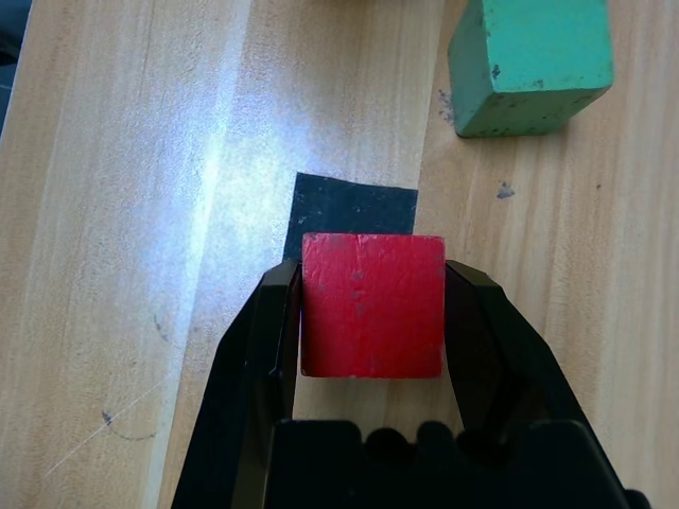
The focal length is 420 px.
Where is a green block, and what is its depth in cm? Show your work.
Pixel: (532, 60)
Opposite edges: (450, 68), (612, 68)
Apparent size = 612 - 450 = 162 px
Real size: about 5.6 cm
Depth = focal length * real size / apparent size = 420 * 5.6 / 162 = 14.5 cm
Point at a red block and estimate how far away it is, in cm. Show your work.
Pixel: (373, 288)
Opposite edges: (372, 376), (374, 234)
Apparent size = sqrt((374 - 372)^2 + (376 - 234)^2) = 142 px
Real size: about 4.0 cm
Depth = focal length * real size / apparent size = 420 * 4.0 / 142 = 11.8 cm
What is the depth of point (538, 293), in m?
0.164
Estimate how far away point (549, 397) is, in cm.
7.7
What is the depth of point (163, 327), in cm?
16.2
